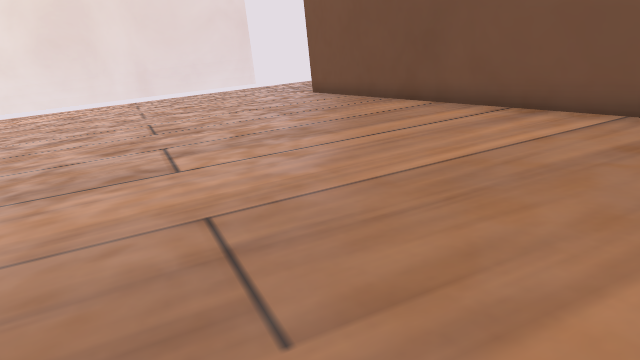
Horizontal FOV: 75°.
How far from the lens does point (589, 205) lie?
215 mm

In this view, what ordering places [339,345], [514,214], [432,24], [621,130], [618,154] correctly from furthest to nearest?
[432,24], [621,130], [618,154], [514,214], [339,345]

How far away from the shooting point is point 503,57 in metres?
0.533

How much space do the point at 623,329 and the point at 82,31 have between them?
183.8 cm

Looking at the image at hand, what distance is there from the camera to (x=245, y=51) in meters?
1.826

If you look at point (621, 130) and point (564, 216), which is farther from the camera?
point (621, 130)

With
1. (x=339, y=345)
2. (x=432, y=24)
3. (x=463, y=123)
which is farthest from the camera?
(x=432, y=24)

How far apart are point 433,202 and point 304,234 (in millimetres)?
80

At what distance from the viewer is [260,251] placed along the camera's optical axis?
20.1 cm

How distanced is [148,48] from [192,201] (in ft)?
5.229

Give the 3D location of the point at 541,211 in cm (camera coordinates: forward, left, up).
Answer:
(21.4, -11.4, -1.6)

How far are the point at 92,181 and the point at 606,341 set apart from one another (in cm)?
38.8

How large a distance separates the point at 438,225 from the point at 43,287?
0.188 metres

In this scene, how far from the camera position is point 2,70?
148.0 cm

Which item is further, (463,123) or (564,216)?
(463,123)

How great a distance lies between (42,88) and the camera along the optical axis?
1.542 metres

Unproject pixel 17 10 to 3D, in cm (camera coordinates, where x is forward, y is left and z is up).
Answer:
(146.1, 106.7, 59.8)

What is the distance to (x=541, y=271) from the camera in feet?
0.524

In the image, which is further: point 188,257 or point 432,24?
point 432,24

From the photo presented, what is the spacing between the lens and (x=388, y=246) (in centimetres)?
19.3

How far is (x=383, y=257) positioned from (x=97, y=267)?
0.453ft

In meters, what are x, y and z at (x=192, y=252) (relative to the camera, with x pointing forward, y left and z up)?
(0.208, 0.064, -0.036)

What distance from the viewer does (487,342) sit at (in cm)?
12.5
